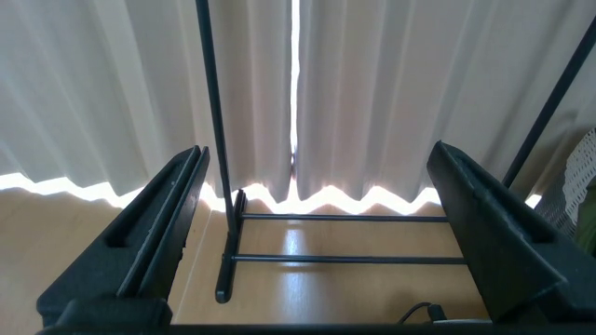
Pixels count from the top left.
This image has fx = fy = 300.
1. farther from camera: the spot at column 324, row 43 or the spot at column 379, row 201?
the spot at column 379, row 201
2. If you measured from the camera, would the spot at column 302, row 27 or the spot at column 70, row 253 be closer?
the spot at column 302, row 27
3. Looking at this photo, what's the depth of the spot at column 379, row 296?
about 0.826 metres
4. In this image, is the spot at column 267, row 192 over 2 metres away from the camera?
no
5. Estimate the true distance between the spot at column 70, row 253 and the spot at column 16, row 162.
about 0.436 metres
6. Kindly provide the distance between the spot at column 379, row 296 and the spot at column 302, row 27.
about 0.727 metres
